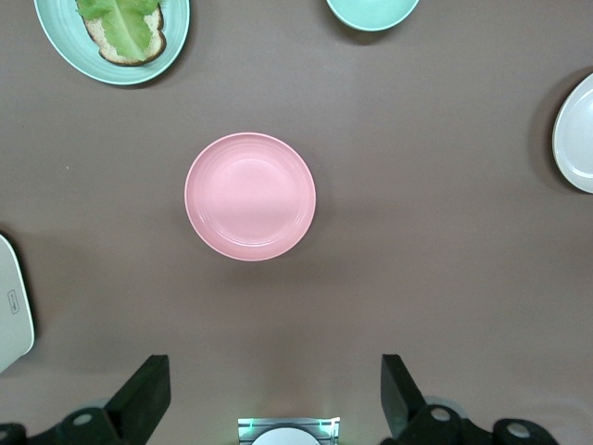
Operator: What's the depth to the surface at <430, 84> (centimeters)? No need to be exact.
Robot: 53 centimeters
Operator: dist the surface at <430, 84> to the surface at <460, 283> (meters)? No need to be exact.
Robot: 0.33 meters
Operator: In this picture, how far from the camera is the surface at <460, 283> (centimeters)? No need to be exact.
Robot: 62 centimeters
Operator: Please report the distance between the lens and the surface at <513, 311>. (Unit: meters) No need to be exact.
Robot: 0.64 meters
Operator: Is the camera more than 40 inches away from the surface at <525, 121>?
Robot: no
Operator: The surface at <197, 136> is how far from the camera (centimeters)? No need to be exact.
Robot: 54 centimeters
